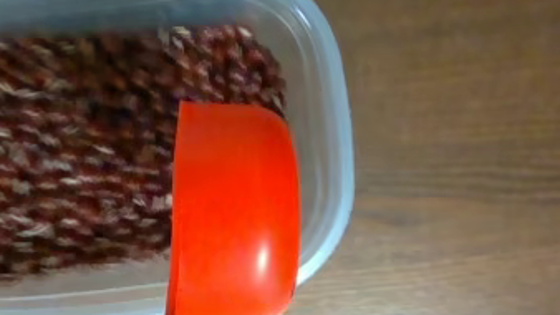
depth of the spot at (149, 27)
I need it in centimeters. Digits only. 20.3
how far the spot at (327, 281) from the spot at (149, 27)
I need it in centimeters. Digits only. 14.4
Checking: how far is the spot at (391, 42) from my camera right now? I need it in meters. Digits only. 0.272
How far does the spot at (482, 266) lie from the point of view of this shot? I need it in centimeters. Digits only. 28.0
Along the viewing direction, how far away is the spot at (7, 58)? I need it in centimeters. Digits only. 18.3
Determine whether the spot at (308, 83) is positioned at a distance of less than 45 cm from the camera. yep
